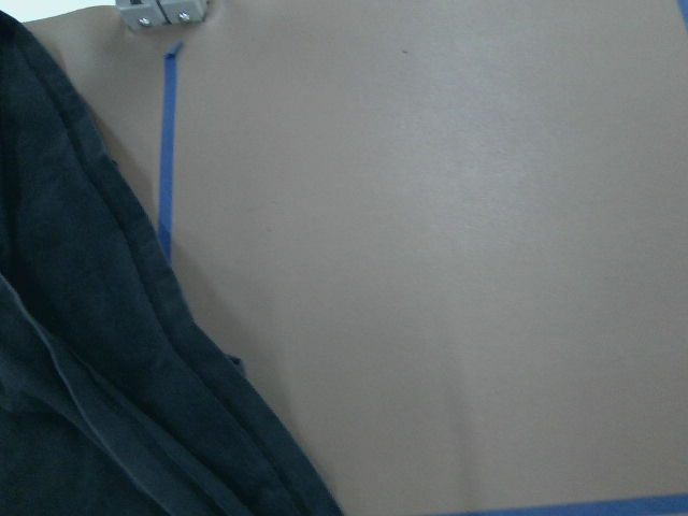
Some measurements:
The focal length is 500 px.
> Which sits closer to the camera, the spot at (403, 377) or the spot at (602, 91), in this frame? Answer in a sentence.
It looks like the spot at (403, 377) is nearer.
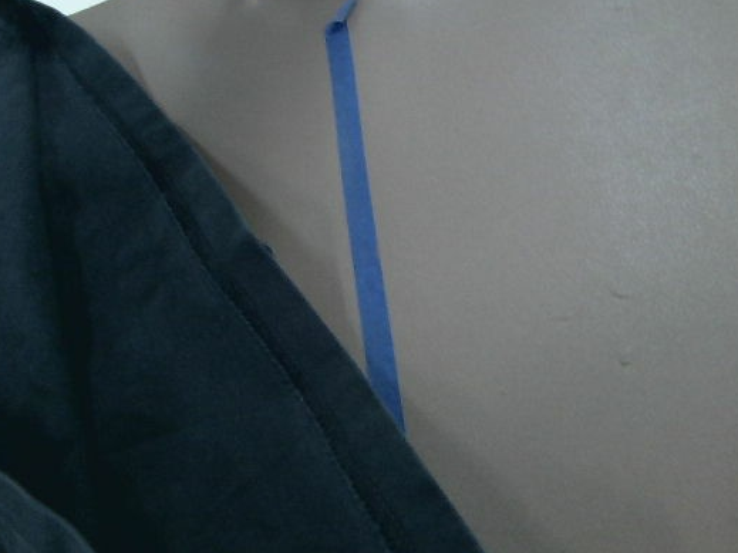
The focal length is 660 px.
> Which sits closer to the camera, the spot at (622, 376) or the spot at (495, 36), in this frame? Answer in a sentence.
It looks like the spot at (622, 376) is nearer.
